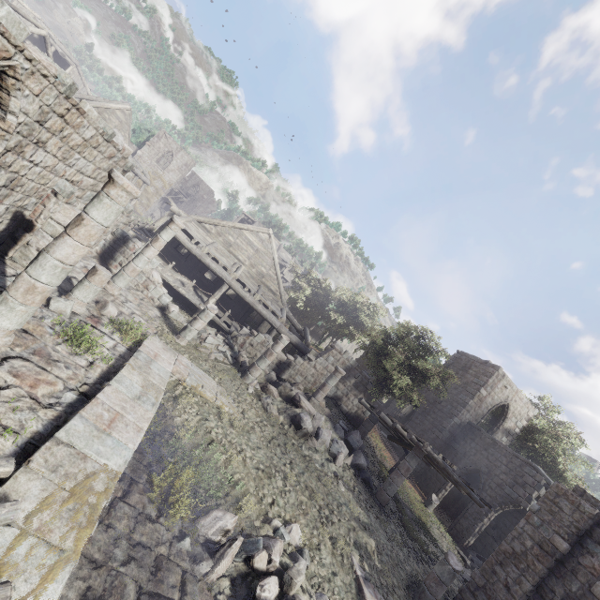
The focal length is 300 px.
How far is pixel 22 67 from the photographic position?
5301mm

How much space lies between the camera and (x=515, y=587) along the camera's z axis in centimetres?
996

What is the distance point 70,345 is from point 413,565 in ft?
45.1

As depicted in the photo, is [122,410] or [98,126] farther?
[98,126]

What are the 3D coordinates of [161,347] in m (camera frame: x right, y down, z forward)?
(-4.93, 1.69, 10.70)

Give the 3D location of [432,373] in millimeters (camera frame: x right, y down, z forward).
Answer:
(8049, 4465, 18203)

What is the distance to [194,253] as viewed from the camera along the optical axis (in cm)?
1739

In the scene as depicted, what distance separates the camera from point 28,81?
5566 millimetres

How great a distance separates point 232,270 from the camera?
18156mm

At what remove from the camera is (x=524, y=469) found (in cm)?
1803

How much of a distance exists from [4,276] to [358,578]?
1240 cm

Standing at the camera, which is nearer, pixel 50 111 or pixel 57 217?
pixel 50 111

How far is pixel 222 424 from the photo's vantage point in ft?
32.7

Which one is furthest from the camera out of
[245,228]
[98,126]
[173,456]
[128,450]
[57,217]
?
[245,228]

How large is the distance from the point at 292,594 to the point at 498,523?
68.9 ft

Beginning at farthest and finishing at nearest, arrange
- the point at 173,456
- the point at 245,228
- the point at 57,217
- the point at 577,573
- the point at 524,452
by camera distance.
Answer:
the point at 524,452
the point at 245,228
the point at 577,573
the point at 57,217
the point at 173,456

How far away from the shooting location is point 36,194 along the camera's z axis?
26.6ft

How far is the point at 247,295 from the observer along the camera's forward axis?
1841 centimetres

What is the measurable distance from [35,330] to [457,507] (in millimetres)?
27042

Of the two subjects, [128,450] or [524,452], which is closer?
[128,450]

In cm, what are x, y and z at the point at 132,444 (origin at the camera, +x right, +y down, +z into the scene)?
(-322, 279, 577)

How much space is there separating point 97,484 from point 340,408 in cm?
1544

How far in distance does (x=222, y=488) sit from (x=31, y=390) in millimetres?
4772
